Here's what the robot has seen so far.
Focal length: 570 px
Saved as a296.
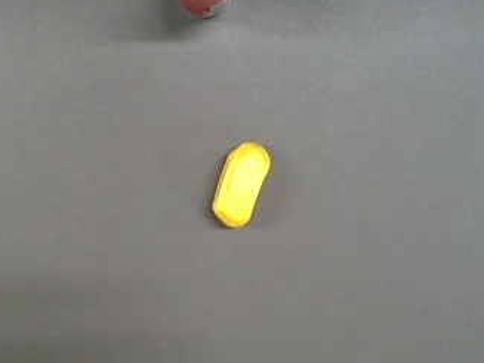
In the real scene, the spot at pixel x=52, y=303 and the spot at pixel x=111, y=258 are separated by 3.1 in, point to point.
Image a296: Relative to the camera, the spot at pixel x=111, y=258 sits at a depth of 22.7 in.
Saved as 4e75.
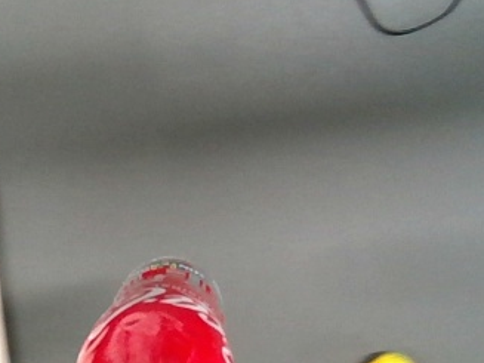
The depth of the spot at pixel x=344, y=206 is 21.0 in.
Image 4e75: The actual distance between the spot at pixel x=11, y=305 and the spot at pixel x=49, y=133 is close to 6.3 in.
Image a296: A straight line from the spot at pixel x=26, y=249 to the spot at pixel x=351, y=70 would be 14.7 in long.
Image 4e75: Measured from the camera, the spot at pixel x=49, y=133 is 19.4 in away.
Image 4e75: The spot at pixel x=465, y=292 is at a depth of 21.7 in.
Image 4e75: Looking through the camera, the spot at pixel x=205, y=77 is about 20.2 in away.
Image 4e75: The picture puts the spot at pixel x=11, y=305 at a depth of 19.2 in.
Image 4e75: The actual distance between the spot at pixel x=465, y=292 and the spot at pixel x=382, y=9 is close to 10.6 in.
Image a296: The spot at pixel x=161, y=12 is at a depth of 21.9 in.
